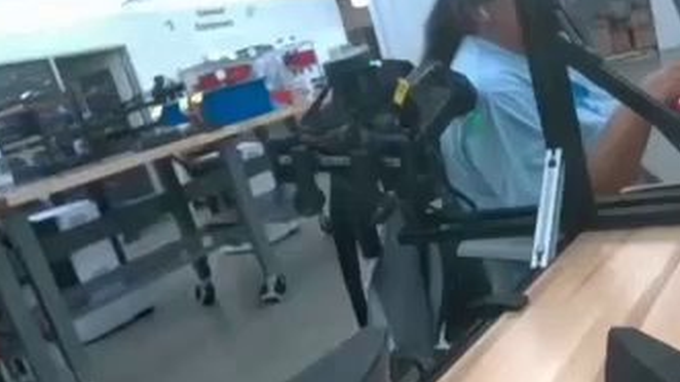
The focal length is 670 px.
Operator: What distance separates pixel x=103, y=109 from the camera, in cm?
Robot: 351 centimetres
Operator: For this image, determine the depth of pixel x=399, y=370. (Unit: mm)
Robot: 531 millimetres
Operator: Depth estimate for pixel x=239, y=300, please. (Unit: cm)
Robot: 372 centimetres
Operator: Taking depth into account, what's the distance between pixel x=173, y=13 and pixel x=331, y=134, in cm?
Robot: 411 centimetres
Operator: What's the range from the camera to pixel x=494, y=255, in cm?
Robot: 83 centimetres
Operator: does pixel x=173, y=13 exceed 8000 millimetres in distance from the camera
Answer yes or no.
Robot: no
